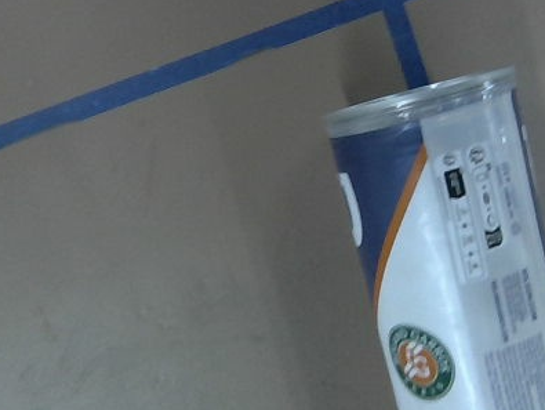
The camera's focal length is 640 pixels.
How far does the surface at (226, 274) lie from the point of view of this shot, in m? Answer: About 0.295 metres from the camera.
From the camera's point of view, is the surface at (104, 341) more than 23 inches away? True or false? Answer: false
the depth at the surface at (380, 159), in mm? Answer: Roughly 225 millimetres from the viewpoint.
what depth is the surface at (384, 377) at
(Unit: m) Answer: That's 0.303 metres.
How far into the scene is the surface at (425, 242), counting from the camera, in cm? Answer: 22.4 centimetres from the camera.
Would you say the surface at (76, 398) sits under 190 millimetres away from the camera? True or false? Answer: false
